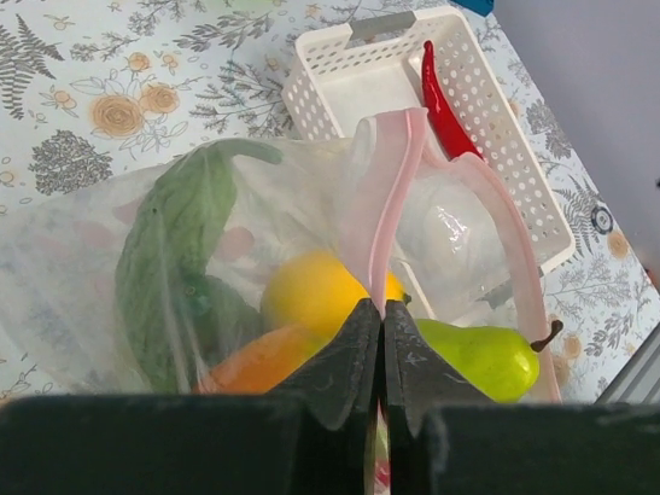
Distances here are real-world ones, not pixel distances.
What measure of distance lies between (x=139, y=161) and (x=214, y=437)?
0.470 metres

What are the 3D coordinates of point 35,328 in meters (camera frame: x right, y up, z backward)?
(-0.218, -0.061, -0.412)

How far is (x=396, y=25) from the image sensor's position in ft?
1.657

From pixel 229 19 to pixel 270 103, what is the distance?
9.4cm

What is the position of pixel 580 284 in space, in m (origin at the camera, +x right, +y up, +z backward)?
(0.321, -0.047, -0.630)

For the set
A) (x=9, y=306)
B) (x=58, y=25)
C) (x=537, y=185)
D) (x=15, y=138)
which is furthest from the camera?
(x=537, y=185)

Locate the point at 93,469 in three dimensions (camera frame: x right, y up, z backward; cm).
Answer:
(-1.4, -1.3, -3.3)

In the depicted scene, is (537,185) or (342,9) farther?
(342,9)

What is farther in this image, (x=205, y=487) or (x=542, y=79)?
(x=542, y=79)

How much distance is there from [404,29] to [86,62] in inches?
11.67

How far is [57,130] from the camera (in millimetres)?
450

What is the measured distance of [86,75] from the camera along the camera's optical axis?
0.469 meters

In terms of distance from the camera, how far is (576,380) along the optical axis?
59.2 centimetres

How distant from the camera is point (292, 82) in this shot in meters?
0.491

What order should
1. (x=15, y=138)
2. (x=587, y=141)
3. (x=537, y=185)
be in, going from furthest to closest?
(x=587, y=141)
(x=537, y=185)
(x=15, y=138)

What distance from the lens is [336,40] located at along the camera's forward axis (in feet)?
1.570

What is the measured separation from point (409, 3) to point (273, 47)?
0.666 ft

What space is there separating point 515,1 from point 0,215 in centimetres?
64.4

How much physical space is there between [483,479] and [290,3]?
1.985ft

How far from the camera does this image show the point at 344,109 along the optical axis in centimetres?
55.5

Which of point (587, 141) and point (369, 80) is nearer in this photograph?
point (369, 80)

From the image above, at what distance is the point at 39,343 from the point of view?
0.411 metres

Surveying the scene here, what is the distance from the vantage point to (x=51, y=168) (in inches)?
17.40
